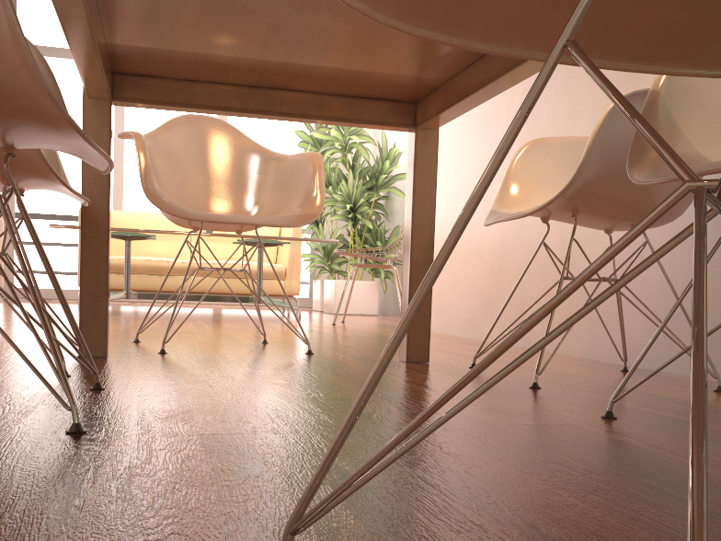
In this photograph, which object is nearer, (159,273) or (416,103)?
(416,103)

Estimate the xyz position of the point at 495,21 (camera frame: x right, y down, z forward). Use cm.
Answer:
(10, -19, 64)

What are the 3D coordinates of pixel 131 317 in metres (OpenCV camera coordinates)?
(-1.39, 0.29, 4.94)

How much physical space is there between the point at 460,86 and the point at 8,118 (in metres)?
1.22

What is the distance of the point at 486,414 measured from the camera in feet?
4.74

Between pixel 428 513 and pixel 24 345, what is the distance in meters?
2.14

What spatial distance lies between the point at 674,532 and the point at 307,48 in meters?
1.53

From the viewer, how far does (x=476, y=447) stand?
44.1 inches

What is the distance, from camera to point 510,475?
37.5 inches

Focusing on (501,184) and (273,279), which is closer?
(501,184)

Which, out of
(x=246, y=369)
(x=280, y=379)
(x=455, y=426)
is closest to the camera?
(x=455, y=426)

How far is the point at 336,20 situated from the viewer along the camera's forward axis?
178 centimetres

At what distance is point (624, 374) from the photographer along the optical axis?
234 centimetres

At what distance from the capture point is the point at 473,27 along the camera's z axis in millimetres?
642

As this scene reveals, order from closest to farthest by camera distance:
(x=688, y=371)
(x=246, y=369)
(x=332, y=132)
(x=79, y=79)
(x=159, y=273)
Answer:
(x=246, y=369) < (x=688, y=371) < (x=159, y=273) < (x=332, y=132) < (x=79, y=79)

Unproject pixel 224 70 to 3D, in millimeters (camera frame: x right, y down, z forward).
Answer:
(-360, -528, 2215)

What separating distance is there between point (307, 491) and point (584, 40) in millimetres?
417

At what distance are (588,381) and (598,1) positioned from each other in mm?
1625

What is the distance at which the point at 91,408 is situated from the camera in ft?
4.43

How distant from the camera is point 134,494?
31.5 inches

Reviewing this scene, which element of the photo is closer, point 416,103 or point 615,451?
point 615,451

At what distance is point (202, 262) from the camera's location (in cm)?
670

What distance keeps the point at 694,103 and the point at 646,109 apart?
0.09 metres
